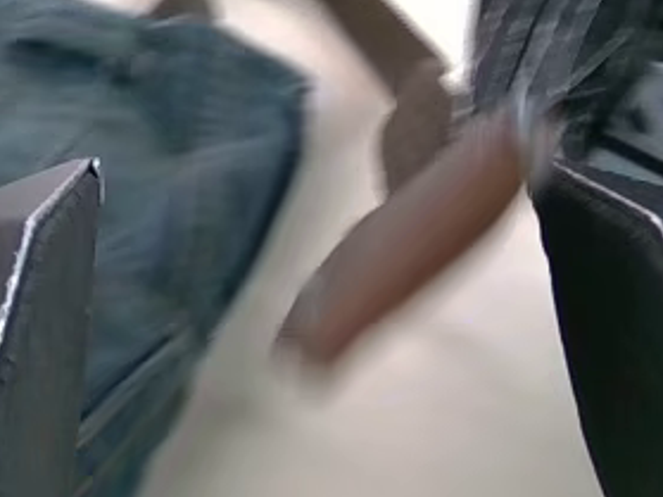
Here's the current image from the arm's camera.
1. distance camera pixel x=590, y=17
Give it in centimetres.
Somewhere near 19.4 cm.
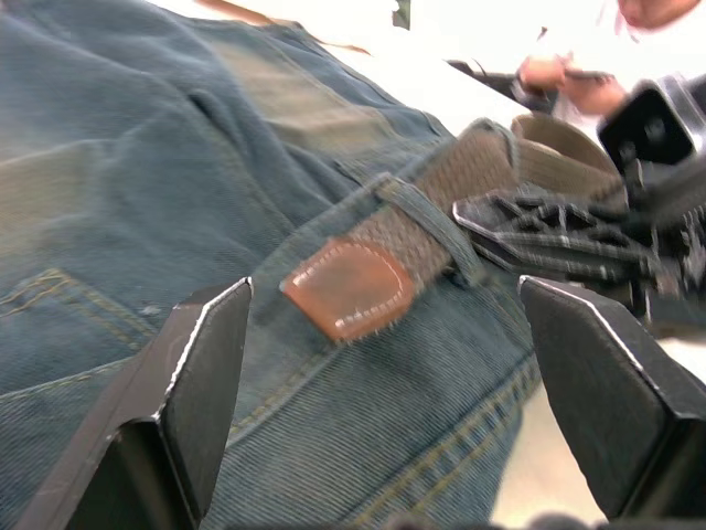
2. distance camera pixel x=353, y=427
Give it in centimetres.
Somewhere near 13.2 cm.
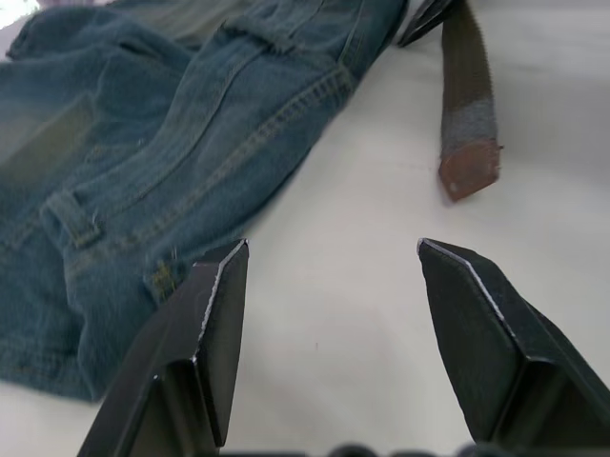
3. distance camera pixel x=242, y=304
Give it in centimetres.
Somewhere near 8.6 cm.
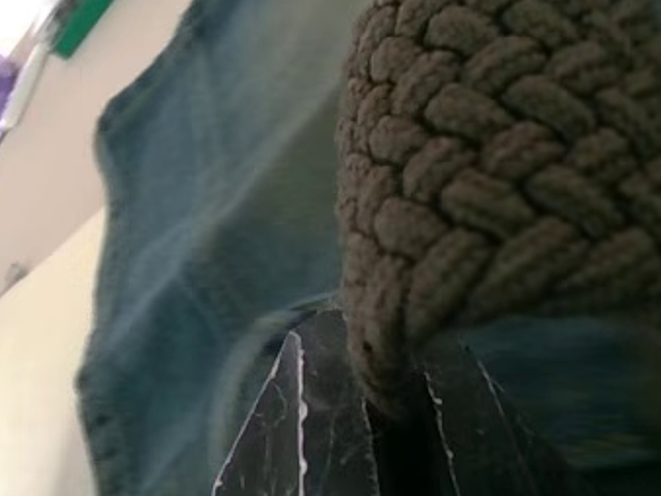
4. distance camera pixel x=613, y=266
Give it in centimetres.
Somewhere near 6.1 cm.
